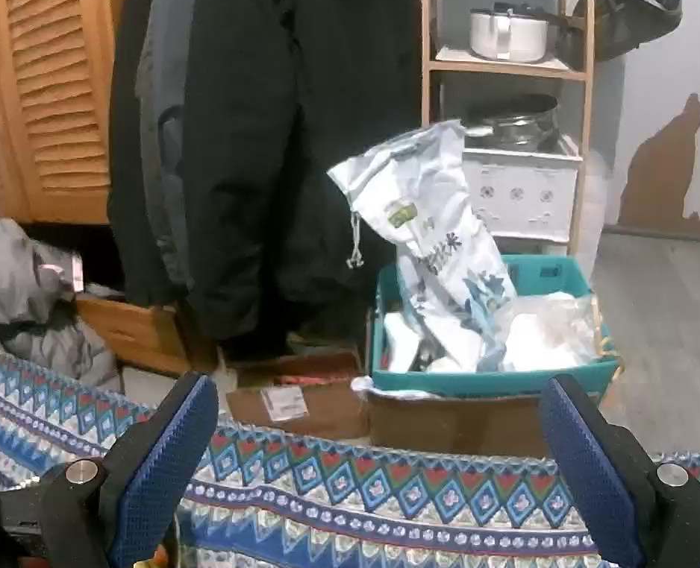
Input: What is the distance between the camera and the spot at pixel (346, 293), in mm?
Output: 764 mm
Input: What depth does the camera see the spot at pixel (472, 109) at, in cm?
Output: 90.1 cm
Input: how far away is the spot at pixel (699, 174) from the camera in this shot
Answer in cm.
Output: 134.2 cm
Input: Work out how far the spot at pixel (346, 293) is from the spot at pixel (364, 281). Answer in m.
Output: 0.041 m
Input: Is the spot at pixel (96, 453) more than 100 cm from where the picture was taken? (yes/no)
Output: no
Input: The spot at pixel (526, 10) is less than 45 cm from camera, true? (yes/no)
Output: no
